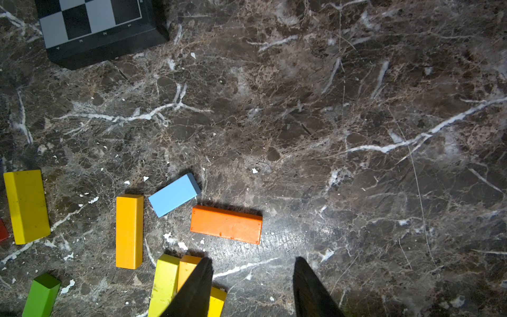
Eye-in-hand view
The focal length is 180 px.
Q1. Fingertips to the long yellow block at (129, 204): how far in cm?
A1. approximately 20.6 centimetres

Q2. Fingertips to the orange block at (214, 221): how far in cm?
A2. approximately 13.3 centimetres

Q3. Fingertips to the short light blue block at (182, 189): how far in cm?
A3. approximately 15.2 centimetres

